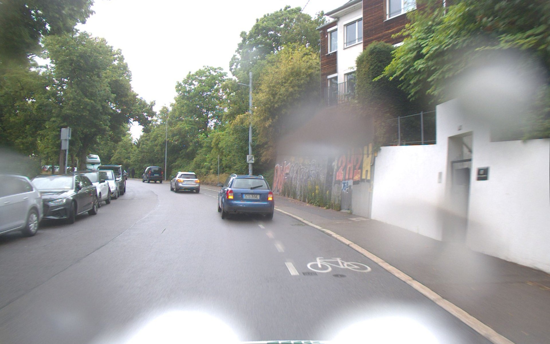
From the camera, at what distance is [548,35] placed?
22.4 ft

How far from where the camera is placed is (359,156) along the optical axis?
16750mm

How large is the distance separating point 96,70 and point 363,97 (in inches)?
672

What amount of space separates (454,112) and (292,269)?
5.50 m

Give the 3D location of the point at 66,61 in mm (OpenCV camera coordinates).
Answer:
(-11543, -5577, 25110)

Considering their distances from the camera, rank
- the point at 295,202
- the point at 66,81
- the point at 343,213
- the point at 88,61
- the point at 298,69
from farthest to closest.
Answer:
the point at 298,69 > the point at 66,81 > the point at 88,61 > the point at 295,202 > the point at 343,213

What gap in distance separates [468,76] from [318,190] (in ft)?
36.4

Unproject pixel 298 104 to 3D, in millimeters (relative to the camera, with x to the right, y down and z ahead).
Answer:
(1262, -4001, 29907)

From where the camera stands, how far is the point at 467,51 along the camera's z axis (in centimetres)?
1079

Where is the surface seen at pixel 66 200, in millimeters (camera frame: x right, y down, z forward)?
(-6128, 859, 13334)

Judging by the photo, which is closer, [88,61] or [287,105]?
[88,61]

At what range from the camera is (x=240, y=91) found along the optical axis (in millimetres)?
39774

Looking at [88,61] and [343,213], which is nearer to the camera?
[343,213]

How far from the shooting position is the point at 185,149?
64.1 meters

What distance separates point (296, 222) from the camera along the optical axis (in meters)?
15.2

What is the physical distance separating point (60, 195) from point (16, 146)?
91.3 ft

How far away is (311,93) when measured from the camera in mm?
30129

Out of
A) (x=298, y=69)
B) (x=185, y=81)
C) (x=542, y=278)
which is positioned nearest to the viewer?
(x=542, y=278)

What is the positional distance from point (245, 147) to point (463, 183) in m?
28.5

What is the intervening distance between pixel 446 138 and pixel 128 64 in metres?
29.8

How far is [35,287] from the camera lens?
234 inches

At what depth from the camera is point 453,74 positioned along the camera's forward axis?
35.2ft

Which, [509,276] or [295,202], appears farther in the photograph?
[295,202]
